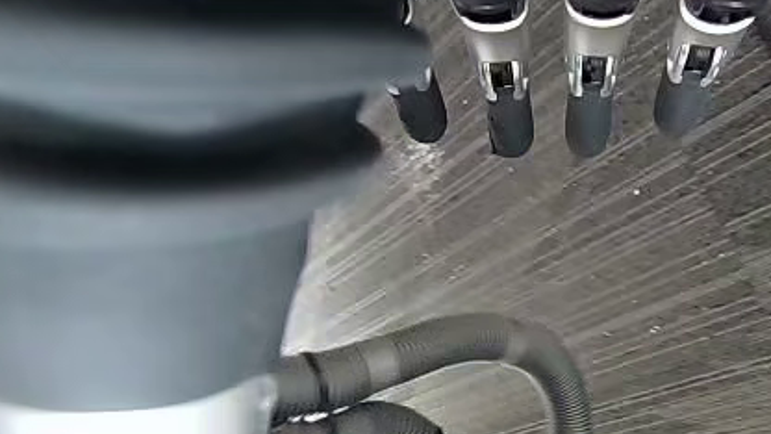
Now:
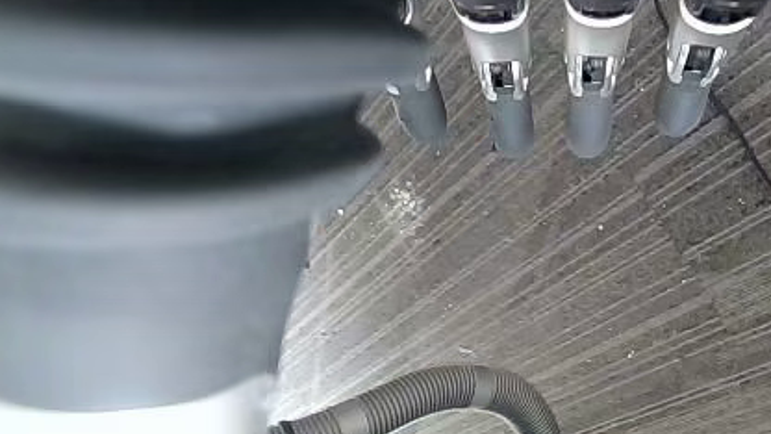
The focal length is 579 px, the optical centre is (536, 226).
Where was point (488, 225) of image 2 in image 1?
[512, 183]
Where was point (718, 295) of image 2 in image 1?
[757, 272]
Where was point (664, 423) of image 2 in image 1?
[681, 404]
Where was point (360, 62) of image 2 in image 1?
on the gripper
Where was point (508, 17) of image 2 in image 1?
on the gripper
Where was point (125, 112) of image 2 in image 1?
on the gripper
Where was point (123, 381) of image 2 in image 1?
on the gripper
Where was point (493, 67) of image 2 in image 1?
on the gripper
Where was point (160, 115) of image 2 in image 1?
on the gripper
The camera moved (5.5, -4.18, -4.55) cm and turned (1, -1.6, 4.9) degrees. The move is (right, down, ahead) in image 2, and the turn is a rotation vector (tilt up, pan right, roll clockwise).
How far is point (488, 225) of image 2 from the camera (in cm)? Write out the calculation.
In image 1: (512, 183)
Lens distortion: small
With the camera's turn undone = (512, 183) rotated by (-1, 1.6, -4.9) degrees = (525, 195)
Disparity in x = 525 − 488 = 37 px
Pixels from centre = 525 − 536 = -11 px
Depth = (focal length × move right − pixels from centre × move ahead) ÷ disparity = (579 × 5.5 − (-11) × (-4.55)) ÷ 37 = (3184.5 − 50.05) ÷ 37 = 3134.45 ÷ 37 = 84.7 cm
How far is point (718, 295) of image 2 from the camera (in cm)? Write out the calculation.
In image 1: (757, 272)
Lens distortion: small
With the camera's turn undone = (757, 272) rotated by (-1, 1.6, -4.9) degrees = (780, 263)
Disparity in x = 780 − 718 = 62 px
Pixels from centre = 780 − 536 = 244 px
Depth = (focal length × move right − pixels from centre × move ahead) ÷ disparity = (579 × 5.5 − 244 × (-4.55)) ÷ 62 = (3184.5 − (-1110.2)) ÷ 62 = 4294.7 ÷ 62 = 69.3 cm
